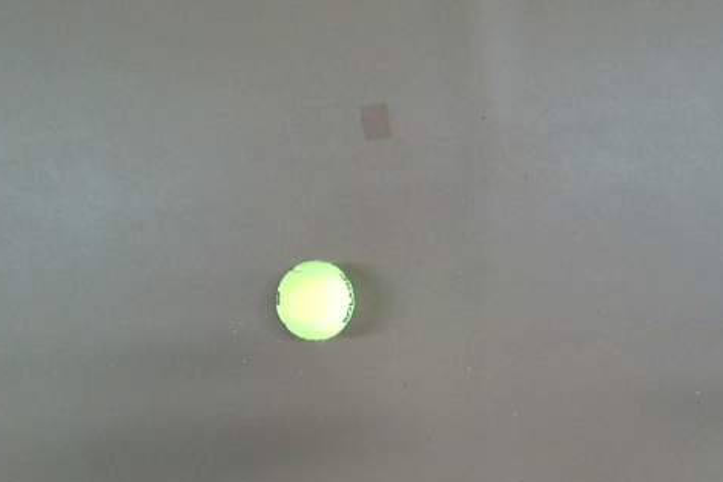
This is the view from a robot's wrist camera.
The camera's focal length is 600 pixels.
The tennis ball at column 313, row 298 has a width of 6.6 cm.
